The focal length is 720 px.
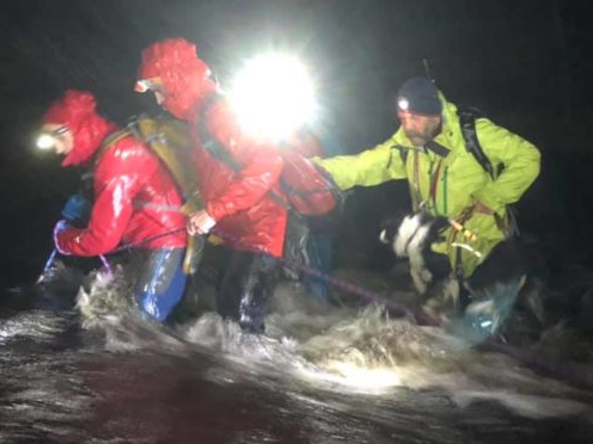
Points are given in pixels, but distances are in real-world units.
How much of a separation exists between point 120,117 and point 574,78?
999 centimetres

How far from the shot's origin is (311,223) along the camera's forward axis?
5690 mm

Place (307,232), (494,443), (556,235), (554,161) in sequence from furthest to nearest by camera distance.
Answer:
(554,161) > (556,235) > (307,232) > (494,443)

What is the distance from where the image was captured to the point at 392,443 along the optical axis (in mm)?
3280

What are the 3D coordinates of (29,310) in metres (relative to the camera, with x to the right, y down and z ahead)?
(-1.77, 0.59, 4.80)

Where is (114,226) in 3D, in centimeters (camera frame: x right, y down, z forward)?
(-117, 3, 462)

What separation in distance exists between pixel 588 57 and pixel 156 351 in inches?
580

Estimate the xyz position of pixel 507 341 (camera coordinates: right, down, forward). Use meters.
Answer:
(1.82, 1.03, 6.12)

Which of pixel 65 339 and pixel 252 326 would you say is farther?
pixel 252 326

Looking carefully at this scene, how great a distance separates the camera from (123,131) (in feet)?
15.5

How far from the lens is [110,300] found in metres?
5.02

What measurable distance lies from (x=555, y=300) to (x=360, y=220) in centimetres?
428

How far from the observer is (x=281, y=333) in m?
5.95

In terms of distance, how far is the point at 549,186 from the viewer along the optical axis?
1464 centimetres

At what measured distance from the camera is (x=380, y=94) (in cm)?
1661

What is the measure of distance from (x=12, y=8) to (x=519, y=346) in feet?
49.2

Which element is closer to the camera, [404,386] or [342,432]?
[342,432]

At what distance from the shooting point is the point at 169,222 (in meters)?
4.95

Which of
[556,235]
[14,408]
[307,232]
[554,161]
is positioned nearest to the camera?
[14,408]

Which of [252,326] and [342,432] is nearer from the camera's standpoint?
[342,432]

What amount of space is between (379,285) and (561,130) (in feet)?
29.3

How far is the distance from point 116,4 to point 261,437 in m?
16.4

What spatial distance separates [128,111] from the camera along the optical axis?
14697 mm
